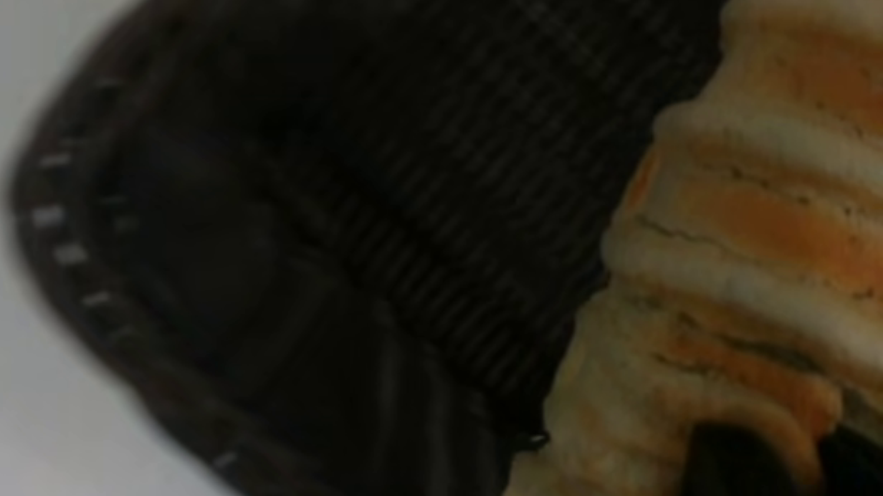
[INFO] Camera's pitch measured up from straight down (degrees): 10 deg
